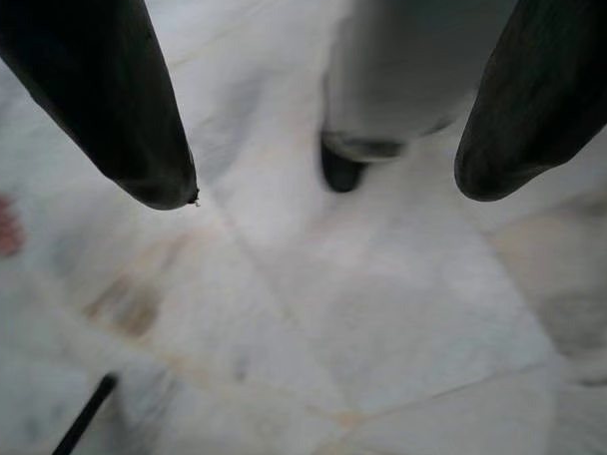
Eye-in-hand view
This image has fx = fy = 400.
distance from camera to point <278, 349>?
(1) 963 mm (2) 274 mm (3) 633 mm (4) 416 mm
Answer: 3
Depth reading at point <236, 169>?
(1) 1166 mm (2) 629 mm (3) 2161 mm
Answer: 2
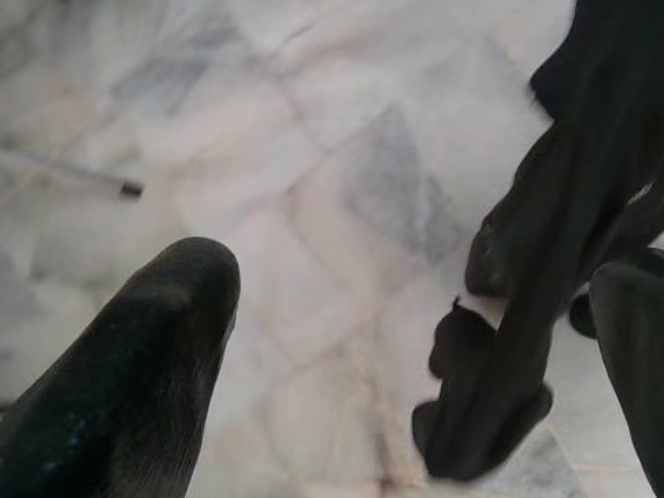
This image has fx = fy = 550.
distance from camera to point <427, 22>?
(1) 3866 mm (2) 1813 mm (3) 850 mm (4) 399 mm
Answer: 3
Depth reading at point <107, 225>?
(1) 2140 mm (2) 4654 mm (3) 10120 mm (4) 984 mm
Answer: 4
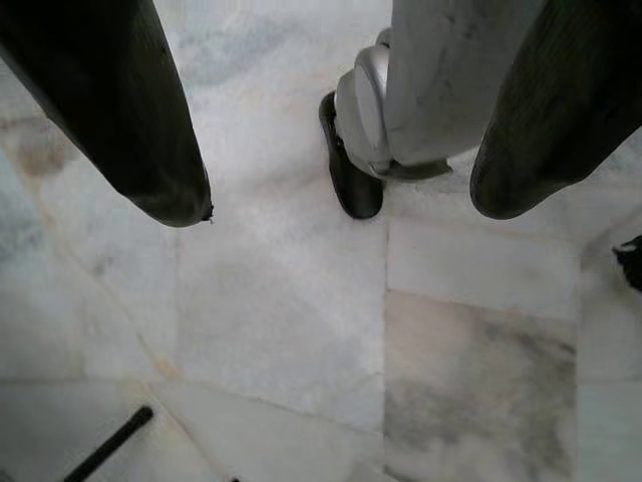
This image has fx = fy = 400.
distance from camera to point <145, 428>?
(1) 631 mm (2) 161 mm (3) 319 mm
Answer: 1
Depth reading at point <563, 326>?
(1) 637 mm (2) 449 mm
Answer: 1
